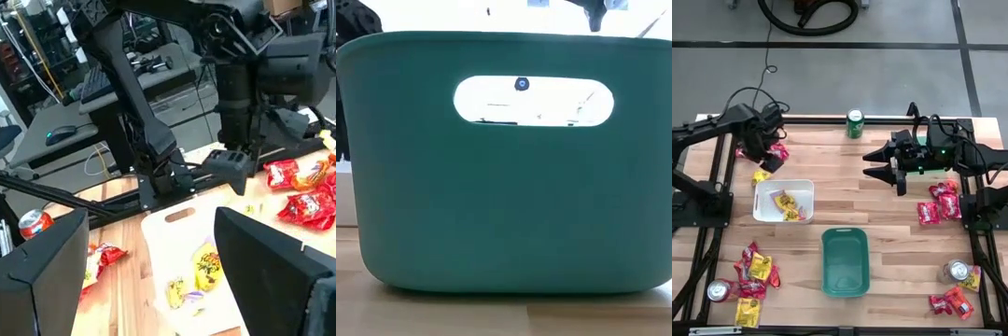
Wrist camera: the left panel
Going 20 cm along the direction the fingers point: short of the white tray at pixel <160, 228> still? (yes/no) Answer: yes
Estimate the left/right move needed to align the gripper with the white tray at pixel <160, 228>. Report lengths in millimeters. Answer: right: 47 mm
